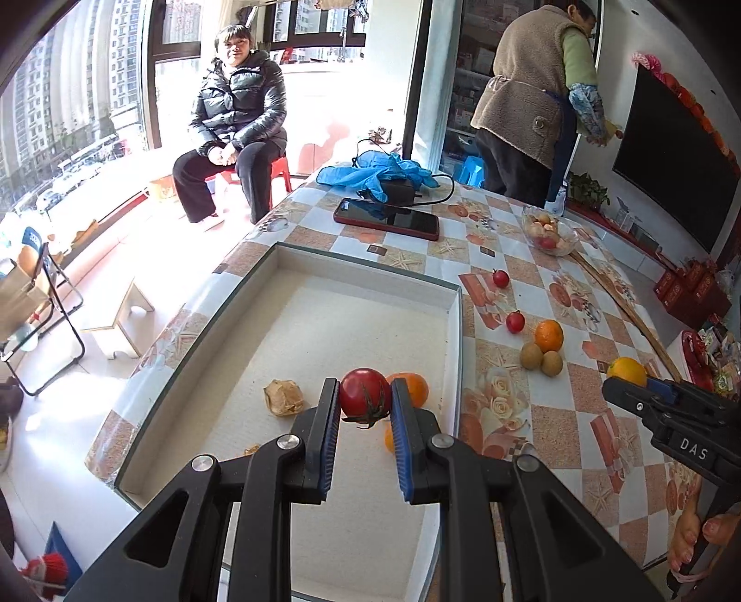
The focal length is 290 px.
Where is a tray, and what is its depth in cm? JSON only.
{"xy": [310, 316], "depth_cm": 27.3}
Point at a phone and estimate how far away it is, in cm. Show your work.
Position in the image: (353, 212)
Endpoints: (336, 208), (439, 228)
Span in the image = √((439 - 336)² + (228 - 208)²) = 105 px
Real span ≈ 16.0 cm
Distance from the camera = focal length × real span / span in the image = 290 × 16.0 / 105 = 44.2 cm
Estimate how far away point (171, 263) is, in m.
1.12
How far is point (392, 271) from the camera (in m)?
0.29
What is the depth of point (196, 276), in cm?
108.4
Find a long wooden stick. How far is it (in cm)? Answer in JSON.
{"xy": [580, 260], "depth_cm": 43.5}
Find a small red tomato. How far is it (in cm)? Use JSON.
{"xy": [515, 320], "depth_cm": 28.0}
